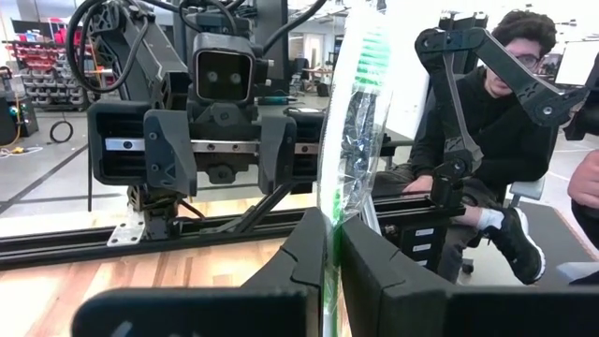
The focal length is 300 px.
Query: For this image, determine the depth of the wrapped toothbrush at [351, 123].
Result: 9.2 centimeters.
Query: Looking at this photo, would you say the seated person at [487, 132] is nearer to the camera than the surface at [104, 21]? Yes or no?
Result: No
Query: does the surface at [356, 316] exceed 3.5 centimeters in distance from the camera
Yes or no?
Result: Yes
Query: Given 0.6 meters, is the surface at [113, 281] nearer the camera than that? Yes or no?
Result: Yes
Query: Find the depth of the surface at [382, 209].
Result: Estimated at 67.5 centimeters.
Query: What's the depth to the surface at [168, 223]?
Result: Looks like 52.4 centimeters.
